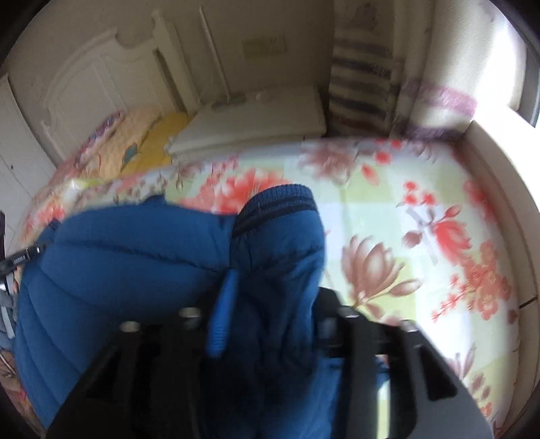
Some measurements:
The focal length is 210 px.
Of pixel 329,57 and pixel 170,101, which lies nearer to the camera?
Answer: pixel 329,57
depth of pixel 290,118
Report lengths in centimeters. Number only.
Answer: 59.1
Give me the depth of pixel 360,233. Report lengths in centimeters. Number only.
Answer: 17.3
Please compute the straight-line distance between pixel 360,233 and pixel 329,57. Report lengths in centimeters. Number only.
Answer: 84.2
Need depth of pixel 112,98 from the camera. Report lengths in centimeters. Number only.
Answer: 75.5
